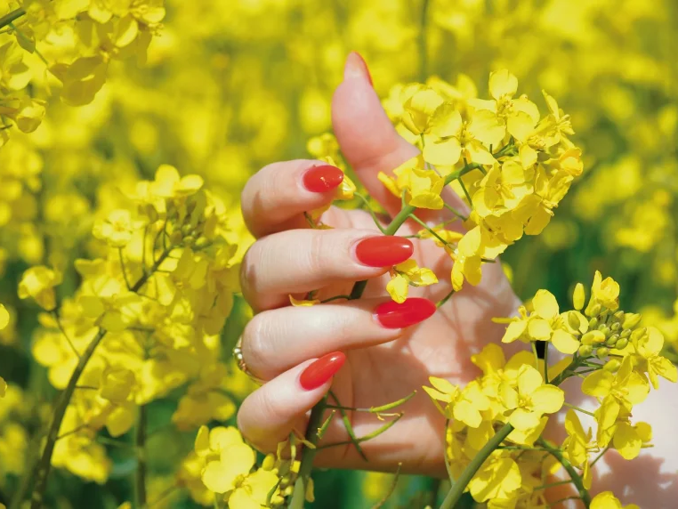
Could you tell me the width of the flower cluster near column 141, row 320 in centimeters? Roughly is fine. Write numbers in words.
seven centimetres
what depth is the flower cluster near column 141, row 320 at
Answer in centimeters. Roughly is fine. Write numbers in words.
thirty-three centimetres
